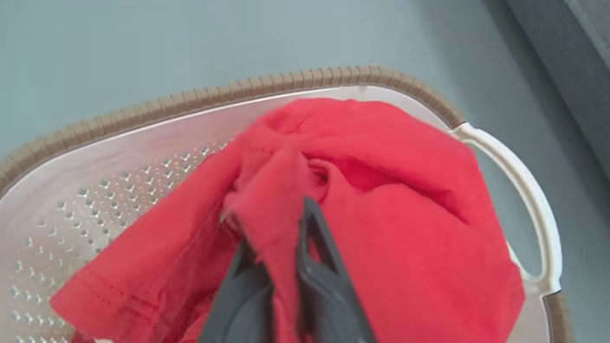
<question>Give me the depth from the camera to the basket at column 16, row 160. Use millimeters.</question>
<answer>181 mm</answer>
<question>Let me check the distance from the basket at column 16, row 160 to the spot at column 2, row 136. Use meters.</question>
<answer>0.183 m</answer>
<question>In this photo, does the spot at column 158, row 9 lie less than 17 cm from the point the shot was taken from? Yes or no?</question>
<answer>No</answer>
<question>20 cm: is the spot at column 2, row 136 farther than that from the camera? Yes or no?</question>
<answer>Yes</answer>
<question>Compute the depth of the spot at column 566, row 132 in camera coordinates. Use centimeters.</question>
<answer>49.7 cm</answer>
